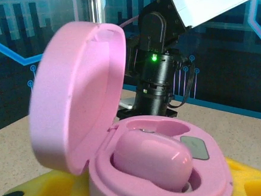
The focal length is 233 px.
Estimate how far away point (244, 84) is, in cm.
67.1
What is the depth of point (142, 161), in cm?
6.4
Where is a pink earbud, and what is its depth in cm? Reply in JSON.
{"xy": [152, 159], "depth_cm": 6.3}
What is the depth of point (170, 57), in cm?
35.5
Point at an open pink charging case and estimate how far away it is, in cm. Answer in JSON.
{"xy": [163, 186], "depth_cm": 6.3}
